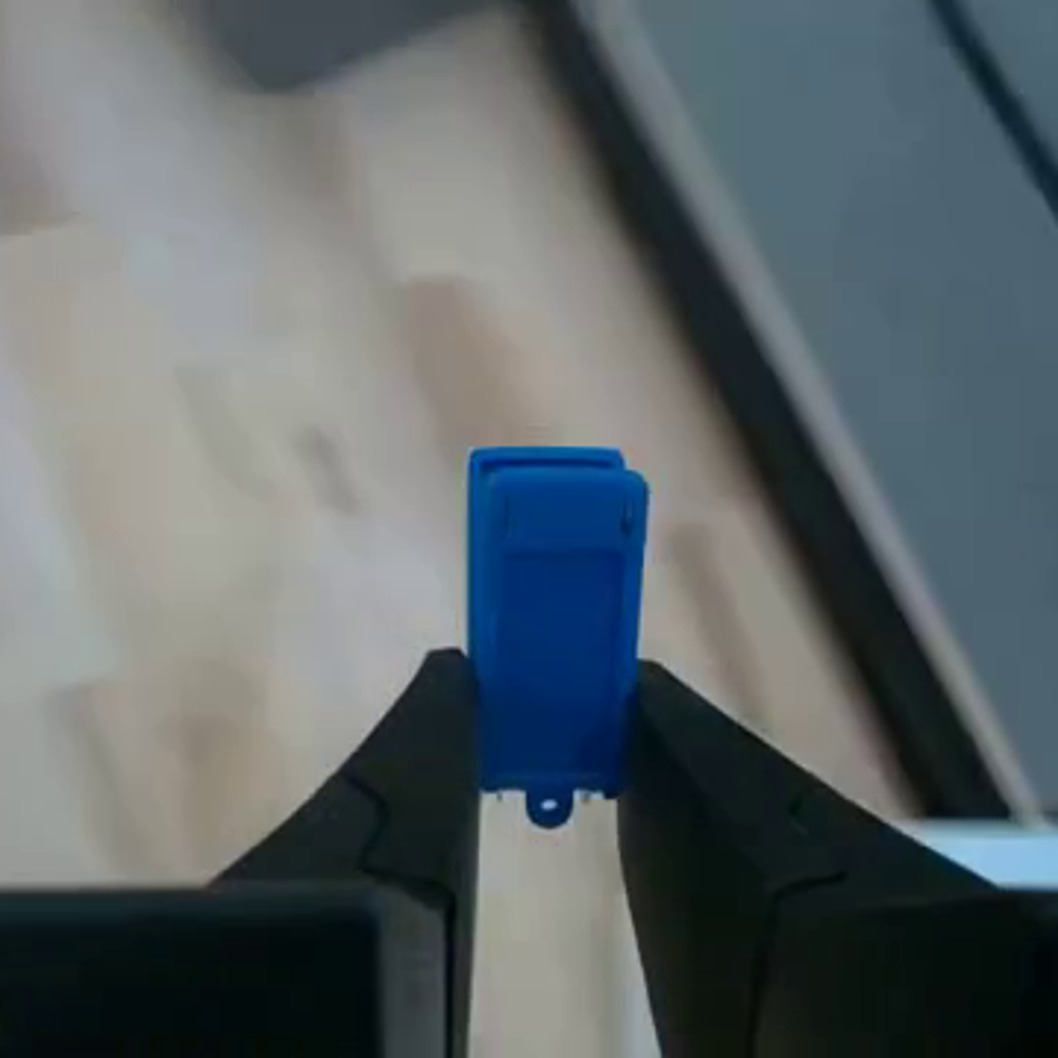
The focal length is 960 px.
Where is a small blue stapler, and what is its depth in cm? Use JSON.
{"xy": [553, 589], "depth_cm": 9.4}
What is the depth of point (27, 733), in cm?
27.7
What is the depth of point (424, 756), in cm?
7.9
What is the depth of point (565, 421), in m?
0.344
